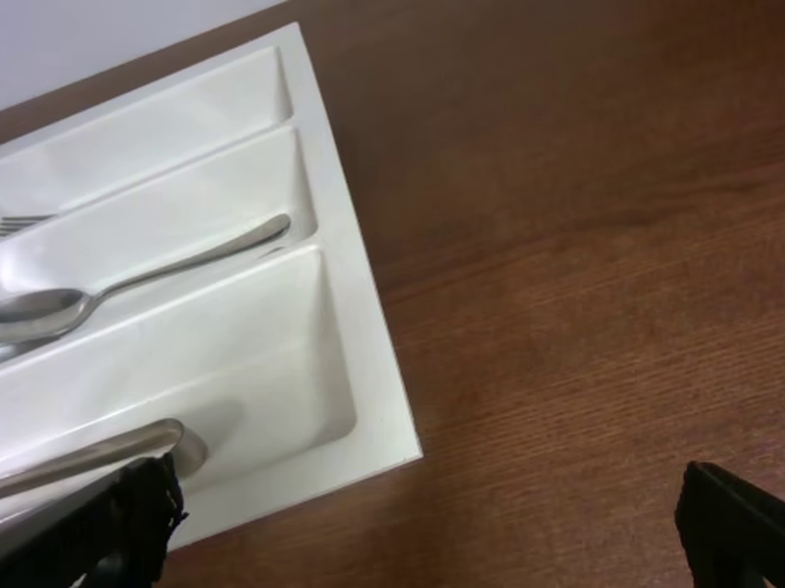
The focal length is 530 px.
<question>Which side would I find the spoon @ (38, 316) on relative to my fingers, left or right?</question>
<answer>Left.</answer>
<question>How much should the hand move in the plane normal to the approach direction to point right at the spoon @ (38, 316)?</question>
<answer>0.225 m left, 0.069 m down.</answer>
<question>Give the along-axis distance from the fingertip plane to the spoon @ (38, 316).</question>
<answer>Roughly 0.200 m.</answer>
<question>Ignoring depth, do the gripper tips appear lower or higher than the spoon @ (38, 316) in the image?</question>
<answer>Lower.</answer>
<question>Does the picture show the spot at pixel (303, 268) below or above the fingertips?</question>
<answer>Above.</answer>
